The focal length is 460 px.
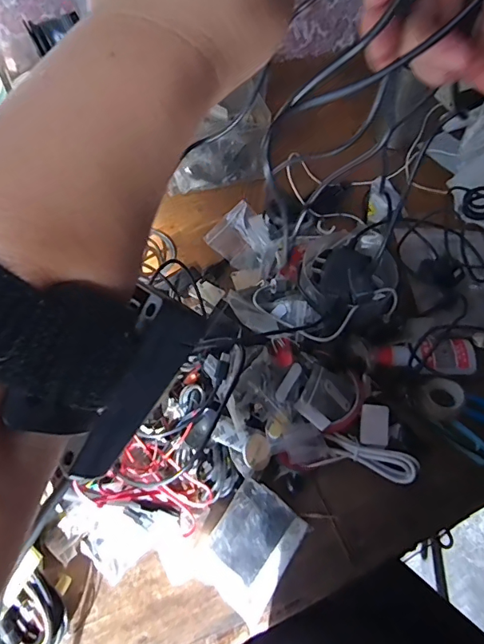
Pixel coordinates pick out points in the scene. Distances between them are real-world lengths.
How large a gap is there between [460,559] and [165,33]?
120.2 centimetres

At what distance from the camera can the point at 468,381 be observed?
456mm

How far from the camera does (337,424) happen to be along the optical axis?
1.388 feet

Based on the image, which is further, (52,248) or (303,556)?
(303,556)

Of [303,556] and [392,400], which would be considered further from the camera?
[392,400]

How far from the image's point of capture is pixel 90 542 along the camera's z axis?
1.202 ft

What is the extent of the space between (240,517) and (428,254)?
35.2cm

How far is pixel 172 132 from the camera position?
0.412ft

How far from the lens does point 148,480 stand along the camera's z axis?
37.2 centimetres

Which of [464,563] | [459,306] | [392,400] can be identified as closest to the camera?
[392,400]

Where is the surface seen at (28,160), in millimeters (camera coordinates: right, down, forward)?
(-48, -36, 103)

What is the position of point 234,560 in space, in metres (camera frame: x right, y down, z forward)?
(-0.006, 0.182, 0.355)

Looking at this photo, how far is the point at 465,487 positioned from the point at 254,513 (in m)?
0.188

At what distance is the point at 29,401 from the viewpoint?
0.105 m

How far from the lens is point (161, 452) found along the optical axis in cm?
38.3

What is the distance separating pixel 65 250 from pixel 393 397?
1.317 feet

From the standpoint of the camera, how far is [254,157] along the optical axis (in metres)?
0.587

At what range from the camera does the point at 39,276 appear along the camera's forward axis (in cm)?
10.2

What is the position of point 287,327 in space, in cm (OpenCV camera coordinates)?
(4.4, 0.5, 43.2)

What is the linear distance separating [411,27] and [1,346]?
202mm

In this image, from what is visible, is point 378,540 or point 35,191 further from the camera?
point 378,540

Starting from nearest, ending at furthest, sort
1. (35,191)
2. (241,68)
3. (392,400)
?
(35,191) < (241,68) < (392,400)

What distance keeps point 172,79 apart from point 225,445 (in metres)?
0.311
